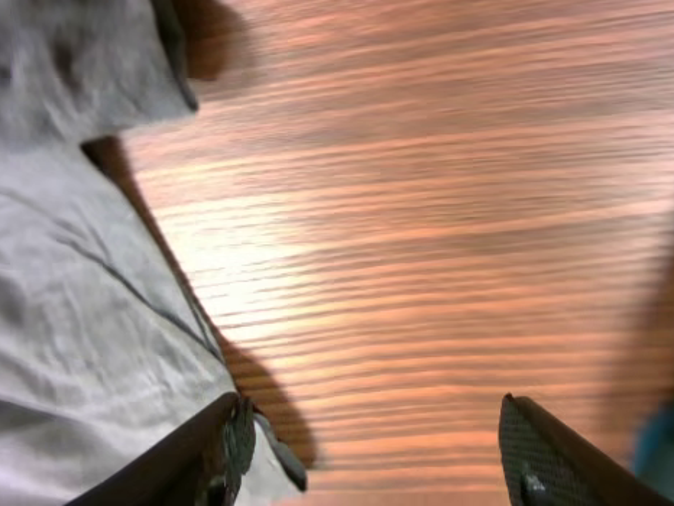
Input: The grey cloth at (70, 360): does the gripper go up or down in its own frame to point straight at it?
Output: down
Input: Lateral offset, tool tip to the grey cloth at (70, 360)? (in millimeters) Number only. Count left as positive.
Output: 129
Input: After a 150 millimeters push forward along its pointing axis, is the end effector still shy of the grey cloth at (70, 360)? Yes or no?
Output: no
